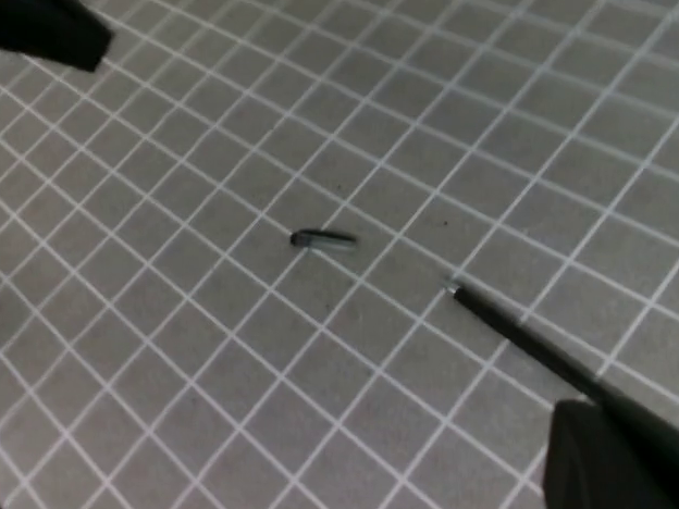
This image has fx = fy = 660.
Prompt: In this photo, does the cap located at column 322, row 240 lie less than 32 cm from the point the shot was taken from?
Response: no

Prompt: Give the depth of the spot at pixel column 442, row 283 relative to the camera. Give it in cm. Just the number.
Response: 37.0

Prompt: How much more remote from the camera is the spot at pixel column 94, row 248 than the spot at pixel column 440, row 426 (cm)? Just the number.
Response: 10.5

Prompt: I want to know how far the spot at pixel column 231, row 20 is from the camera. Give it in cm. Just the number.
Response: 52.0

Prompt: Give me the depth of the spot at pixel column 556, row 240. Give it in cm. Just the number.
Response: 36.9

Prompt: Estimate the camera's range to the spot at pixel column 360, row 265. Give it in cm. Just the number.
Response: 38.6

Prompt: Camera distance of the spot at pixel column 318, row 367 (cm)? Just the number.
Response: 36.0

